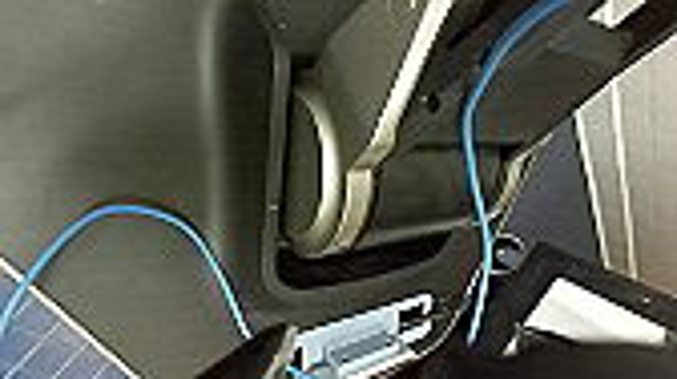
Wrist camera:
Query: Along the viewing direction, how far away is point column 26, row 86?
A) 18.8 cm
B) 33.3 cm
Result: A
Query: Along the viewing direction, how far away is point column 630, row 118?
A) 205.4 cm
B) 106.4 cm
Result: B
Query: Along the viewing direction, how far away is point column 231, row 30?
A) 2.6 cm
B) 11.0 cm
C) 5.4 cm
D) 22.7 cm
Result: D
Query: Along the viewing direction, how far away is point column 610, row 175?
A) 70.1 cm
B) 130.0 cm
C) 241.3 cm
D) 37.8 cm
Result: B
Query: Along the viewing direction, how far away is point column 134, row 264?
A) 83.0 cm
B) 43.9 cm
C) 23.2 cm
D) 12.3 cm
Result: C
